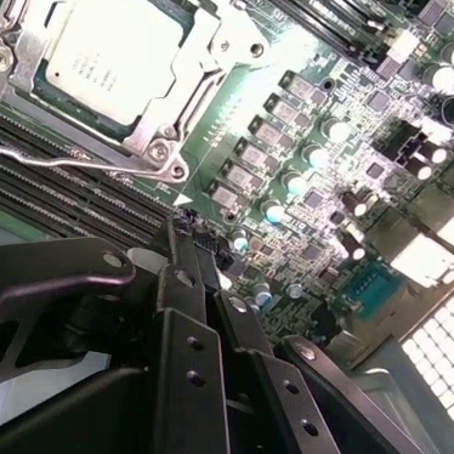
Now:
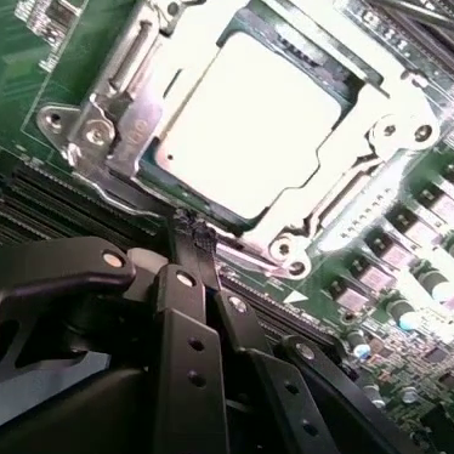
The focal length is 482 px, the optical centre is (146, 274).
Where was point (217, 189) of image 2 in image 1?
[99, 102]
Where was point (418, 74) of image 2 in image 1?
[241, 1]
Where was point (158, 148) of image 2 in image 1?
[47, 68]
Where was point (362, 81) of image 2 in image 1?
[196, 7]
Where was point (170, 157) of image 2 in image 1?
[57, 74]
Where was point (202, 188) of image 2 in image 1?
[87, 101]
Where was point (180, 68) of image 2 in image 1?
[55, 1]
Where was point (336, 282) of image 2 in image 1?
[213, 184]
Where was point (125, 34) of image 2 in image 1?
out of view
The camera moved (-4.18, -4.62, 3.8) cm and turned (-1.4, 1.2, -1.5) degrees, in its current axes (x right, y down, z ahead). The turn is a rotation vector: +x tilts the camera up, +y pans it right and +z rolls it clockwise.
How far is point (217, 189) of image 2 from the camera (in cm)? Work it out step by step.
Same point in image 1: (99, 102)
Lens distortion: small
Without the rotation = (99, 102) rotated by (1.4, -1.2, 1.5) degrees = (93, 87)
Shift in x = 93 − 217 = -124 px
Pixels from centre = 93 − 146 = -53 px
Depth = (focal length × move right − pixels from centre × move ahead) / shift = (482 × (-4.18) − (-53) × 3.8) / (-124) = (-2014.76 − (-201.4)) / (-124) = -1813.36 / (-124) = 14.6 cm
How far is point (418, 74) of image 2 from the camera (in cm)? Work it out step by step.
Same point in image 1: (241, 1)
Lens distortion: small
Without the rotation = (241, 1) rotated by (1.4, -1.2, 1.5) degrees = (239, -11)
Shift in x = 239 − 418 = -179 px
Pixels from centre = 239 − 146 = 93 px
Depth = (focal length × move right − pixels from centre × move ahead) / shift = (482 × (-4.18) − 93 × 3.8) / (-179) = (-2014.76 − 353.4) / (-179) = -2368.16 / (-179) = 13.2 cm
